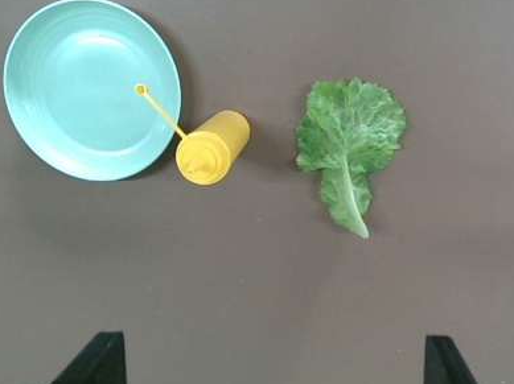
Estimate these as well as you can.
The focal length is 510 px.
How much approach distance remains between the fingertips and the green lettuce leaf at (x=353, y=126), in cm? About 39.6 cm, forward only.
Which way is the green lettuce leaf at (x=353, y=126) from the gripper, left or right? The green lettuce leaf at (x=353, y=126)? right.
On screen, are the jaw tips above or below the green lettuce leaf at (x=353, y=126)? In the 2D image, the jaw tips are below the green lettuce leaf at (x=353, y=126).
